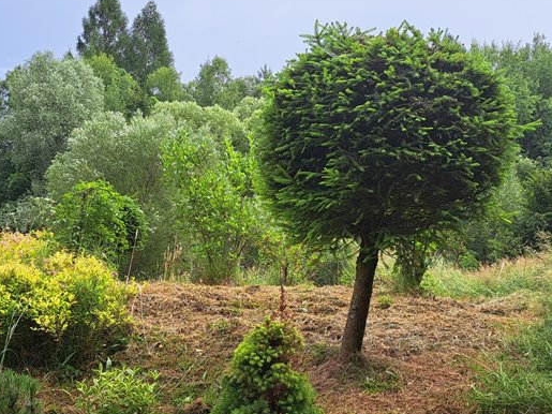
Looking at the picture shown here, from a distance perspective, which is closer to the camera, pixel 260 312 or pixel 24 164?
pixel 260 312

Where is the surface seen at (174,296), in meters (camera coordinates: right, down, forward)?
(-1.12, 0.99, 6.04)

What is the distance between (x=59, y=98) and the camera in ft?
82.7

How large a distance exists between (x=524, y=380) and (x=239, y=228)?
529 centimetres

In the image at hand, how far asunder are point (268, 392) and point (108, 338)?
2.58m

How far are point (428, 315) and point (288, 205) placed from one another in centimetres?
218

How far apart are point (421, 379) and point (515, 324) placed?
1160 mm

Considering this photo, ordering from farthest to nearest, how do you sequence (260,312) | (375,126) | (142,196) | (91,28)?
(91,28) → (142,196) → (260,312) → (375,126)

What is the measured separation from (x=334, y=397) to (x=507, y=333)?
1626 mm

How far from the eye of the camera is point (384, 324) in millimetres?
5119

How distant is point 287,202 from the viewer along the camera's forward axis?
4.06m

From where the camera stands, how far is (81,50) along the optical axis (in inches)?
1797

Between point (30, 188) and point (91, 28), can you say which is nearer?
point (30, 188)

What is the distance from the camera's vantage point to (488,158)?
389cm

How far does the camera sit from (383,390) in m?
3.74

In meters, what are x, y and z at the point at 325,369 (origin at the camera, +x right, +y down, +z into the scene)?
(0.36, 1.20, 4.04)

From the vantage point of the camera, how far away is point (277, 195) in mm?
4141

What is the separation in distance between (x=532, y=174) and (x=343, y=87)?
22854 mm

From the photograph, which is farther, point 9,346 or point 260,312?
point 260,312

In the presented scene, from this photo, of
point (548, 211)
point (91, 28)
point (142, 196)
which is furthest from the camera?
point (91, 28)

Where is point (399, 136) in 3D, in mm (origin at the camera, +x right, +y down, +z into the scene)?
(778, -432, 3715)

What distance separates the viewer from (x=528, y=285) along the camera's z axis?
21.9 ft

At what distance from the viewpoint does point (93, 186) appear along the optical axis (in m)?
7.66
